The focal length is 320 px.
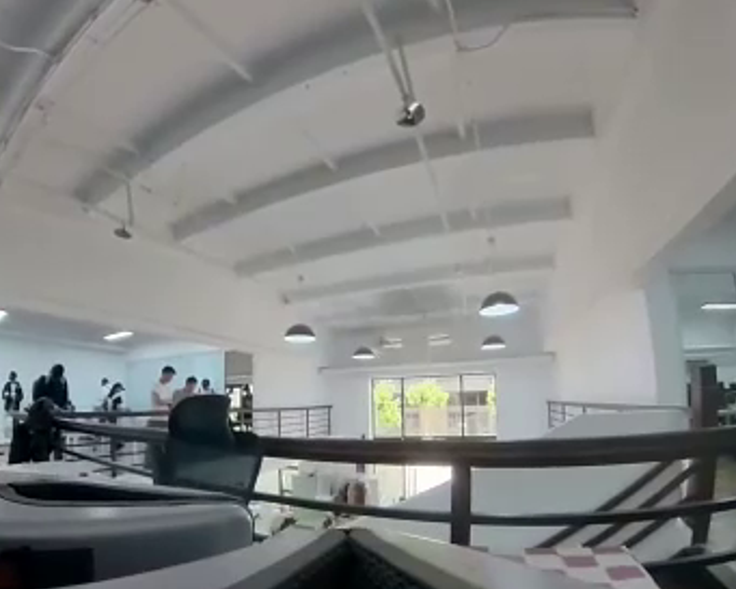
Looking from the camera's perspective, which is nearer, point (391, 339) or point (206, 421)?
point (206, 421)

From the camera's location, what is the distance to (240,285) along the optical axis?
5647 millimetres

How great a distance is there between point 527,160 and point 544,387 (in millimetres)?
3895

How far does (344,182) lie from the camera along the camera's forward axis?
3709mm

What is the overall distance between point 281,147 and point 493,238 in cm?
306.5

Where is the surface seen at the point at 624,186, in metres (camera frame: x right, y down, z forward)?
(2.403, -1.116, 2.701)

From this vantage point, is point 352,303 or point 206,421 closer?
point 206,421

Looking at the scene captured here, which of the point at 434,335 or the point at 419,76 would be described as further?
the point at 434,335

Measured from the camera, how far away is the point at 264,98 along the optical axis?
8.003 ft

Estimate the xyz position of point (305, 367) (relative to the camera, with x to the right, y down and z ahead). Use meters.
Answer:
(-1.279, 1.477, 6.434)

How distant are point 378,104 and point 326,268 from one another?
321.0 centimetres

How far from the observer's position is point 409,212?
4606mm

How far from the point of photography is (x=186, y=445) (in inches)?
39.45

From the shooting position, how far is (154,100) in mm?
2398

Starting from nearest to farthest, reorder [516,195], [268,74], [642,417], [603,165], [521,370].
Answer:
[642,417], [268,74], [603,165], [516,195], [521,370]

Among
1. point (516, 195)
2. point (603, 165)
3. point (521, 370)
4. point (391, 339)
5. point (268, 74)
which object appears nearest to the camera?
point (268, 74)

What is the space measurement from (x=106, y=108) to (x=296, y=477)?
27.355 ft

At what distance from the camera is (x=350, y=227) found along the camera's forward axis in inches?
192.98

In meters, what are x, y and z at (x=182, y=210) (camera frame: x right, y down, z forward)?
(-2.488, -1.233, 4.120)

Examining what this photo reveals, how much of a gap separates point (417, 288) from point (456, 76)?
4.12m

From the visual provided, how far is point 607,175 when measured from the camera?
300.1 centimetres

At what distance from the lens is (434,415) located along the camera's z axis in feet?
19.02

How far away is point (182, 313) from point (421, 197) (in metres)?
3.79
